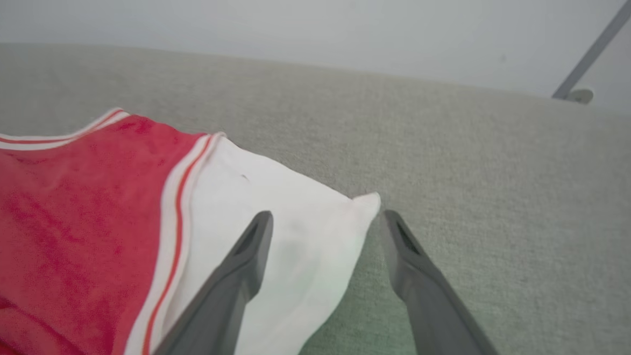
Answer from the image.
If I drew a straight line from point 276,34 to point 545,38, how long would it be (cm)?
My estimate is 37.6 cm.
how far away is the pale wall at 299,16 from the camera in this shot
(in cm)
It's roughly 37.8 cm from the lens.
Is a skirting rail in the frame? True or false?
False.
Check whether the camera can see a slanted grey metal strut. True or false?
True.
Please determine whether point 110,326 is closer to the camera than point 177,140. True or false?
True.
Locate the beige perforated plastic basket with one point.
This image doesn't seem to have a beige perforated plastic basket in it.
